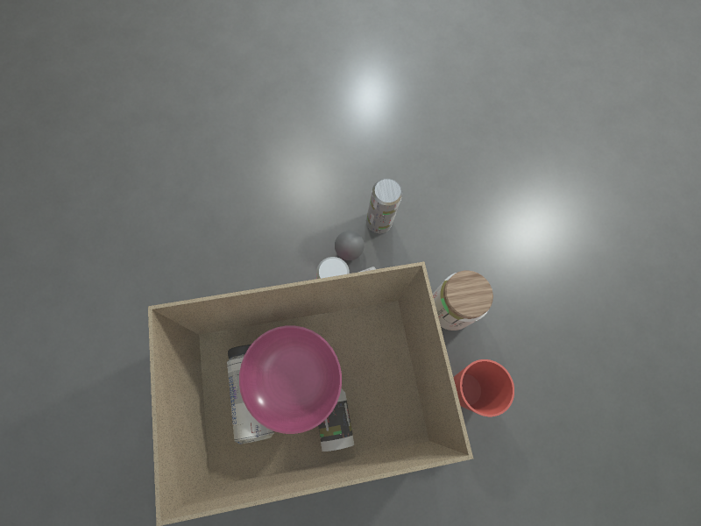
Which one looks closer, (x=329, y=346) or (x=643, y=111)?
(x=329, y=346)

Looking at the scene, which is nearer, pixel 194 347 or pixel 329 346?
pixel 329 346

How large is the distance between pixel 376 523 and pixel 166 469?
35.8cm

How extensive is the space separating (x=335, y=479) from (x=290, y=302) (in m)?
0.259

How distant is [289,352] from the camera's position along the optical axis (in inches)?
27.57

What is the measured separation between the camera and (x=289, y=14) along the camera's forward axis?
3.343ft

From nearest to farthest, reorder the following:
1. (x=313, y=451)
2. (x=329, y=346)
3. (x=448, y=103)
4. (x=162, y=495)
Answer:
(x=162, y=495), (x=329, y=346), (x=313, y=451), (x=448, y=103)

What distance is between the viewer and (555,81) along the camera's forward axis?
99.6 centimetres

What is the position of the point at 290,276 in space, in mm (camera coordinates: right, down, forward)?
(-115, 26, 815)

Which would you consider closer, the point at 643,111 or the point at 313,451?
the point at 313,451

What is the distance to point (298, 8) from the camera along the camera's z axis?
1.026 metres

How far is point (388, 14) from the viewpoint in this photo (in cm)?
103.5

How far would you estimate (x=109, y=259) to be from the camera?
0.808 metres

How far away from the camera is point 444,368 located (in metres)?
0.571

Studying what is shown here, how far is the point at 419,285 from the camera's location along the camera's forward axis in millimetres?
634

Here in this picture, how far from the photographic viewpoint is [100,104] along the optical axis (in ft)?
2.998

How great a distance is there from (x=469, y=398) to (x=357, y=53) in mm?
791

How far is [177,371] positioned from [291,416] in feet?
0.617

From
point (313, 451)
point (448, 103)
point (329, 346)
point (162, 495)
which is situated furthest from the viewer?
point (448, 103)

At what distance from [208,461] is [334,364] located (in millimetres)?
272

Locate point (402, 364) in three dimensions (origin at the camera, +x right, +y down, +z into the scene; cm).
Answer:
(9.4, 18.3, 77.1)

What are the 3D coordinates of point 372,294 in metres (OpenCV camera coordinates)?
(0.038, 0.052, 0.717)

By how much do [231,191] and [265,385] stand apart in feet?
1.305
